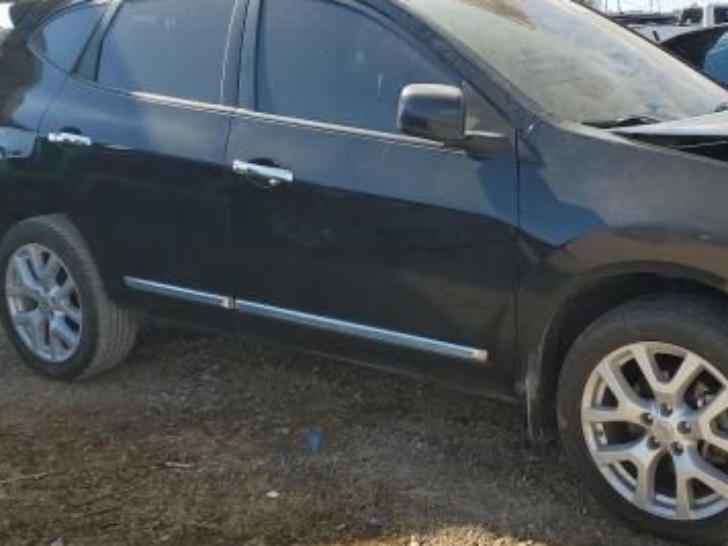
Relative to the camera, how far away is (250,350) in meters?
5.34

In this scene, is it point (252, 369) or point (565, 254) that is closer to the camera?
point (565, 254)

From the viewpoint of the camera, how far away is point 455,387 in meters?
3.71

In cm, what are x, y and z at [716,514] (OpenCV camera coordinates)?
(104, 71, 307)

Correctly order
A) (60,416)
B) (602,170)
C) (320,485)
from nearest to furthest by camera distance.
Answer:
(602,170)
(320,485)
(60,416)

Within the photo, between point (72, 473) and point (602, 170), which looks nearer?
point (602, 170)

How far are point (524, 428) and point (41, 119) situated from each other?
2513 mm

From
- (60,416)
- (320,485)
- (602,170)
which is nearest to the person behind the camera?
(602,170)

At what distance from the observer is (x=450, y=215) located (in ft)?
11.5

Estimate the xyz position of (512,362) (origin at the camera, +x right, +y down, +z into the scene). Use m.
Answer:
(0.49, 0.30, 3.48)

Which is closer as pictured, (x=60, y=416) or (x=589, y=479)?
(x=589, y=479)

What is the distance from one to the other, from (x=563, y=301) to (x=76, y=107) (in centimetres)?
250

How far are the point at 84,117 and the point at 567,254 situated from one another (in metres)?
2.40

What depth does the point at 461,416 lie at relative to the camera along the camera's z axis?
4.37 meters

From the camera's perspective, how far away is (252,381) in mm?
4934

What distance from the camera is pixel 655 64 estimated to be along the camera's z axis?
13.8 ft

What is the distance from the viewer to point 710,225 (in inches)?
117

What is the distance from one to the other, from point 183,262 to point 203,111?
2.00 ft

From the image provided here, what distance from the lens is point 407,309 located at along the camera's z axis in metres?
3.70

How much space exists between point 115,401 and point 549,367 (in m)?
2.18

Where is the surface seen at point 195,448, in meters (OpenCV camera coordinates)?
(-0.65, 0.68, 4.25)

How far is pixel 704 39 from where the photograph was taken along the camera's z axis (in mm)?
6756

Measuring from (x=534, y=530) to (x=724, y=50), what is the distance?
4.14 metres
